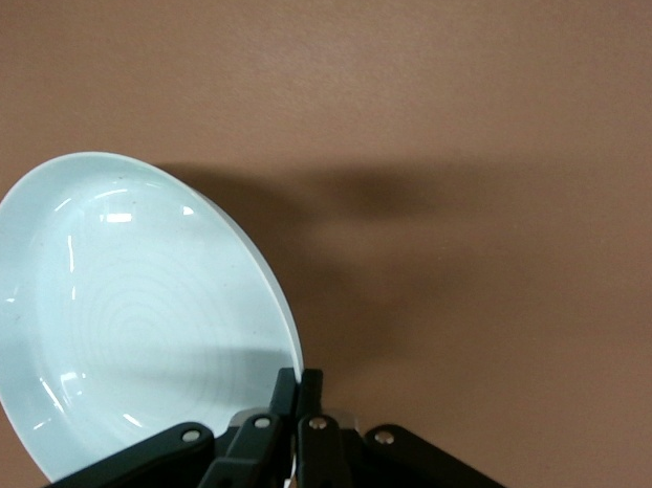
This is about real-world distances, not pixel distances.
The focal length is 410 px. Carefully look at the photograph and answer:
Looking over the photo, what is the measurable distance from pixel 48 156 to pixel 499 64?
0.243 metres

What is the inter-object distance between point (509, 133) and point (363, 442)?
0.550ft

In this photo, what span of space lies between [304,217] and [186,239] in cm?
7.2

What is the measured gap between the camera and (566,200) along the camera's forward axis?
21.2 centimetres

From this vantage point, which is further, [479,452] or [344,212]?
[479,452]

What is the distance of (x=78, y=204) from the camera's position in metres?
0.178

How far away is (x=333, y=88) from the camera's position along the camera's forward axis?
0.204m

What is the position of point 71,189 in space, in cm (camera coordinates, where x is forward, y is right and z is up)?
(17.4, -10.9, 2.4)

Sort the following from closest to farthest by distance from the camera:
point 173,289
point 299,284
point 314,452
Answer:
1. point 314,452
2. point 173,289
3. point 299,284

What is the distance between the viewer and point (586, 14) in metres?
0.188

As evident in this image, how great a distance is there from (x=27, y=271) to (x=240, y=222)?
0.338ft

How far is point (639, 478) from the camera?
258 millimetres

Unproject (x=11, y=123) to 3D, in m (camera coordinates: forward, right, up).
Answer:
(0.220, -0.171, 0.066)

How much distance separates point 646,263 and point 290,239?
0.196 metres

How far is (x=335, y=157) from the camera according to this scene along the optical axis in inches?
8.42

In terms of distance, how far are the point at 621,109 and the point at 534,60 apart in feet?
0.167

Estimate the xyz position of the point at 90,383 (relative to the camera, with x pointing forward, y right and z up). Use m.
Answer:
(0.202, -0.118, -0.070)

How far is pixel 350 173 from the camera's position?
216 millimetres

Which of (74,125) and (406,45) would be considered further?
(74,125)

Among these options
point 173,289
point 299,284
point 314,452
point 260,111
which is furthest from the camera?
point 299,284

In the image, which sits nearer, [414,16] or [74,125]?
[414,16]

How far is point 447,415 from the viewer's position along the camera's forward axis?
254mm

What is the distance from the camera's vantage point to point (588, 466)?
0.258 m
